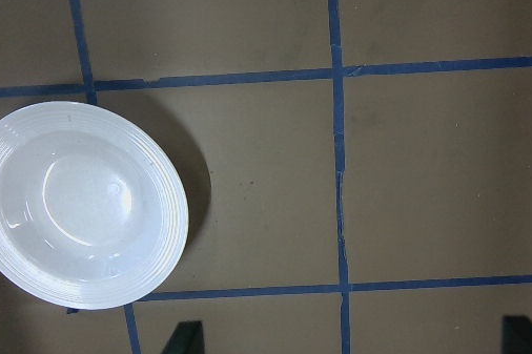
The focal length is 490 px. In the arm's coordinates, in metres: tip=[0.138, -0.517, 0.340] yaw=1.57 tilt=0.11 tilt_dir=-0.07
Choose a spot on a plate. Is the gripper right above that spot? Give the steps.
Plate: pixel (81, 203)
Spot straight below the gripper: (327, 137)
Gap right in the picture ≈ -0.257 m
Gap up in the picture ≈ -0.062 m
Picture right, in the arm's axes = (cos(yaw), sin(yaw)) = (cos(1.57), sin(1.57)) = (0.001, 1.000)
Picture up, in the arm's axes = (-sin(yaw), cos(yaw)) = (-1.000, 0.001)
Move = gap right * picture right + gap up * picture up = -0.257 * (0.001, 1.000) + (-0.062) * (-1.000, 0.001) = (0.062, -0.257) m
New position = tip + move = (0.138, -0.517) + (0.062, -0.257) = (0.200, -0.774) m
Distance to move = sqrt(0.062^2 + (-0.257)^2) = 0.264 m
Lined up (within 0.02 m)? 0.264 >= 0.02, so no
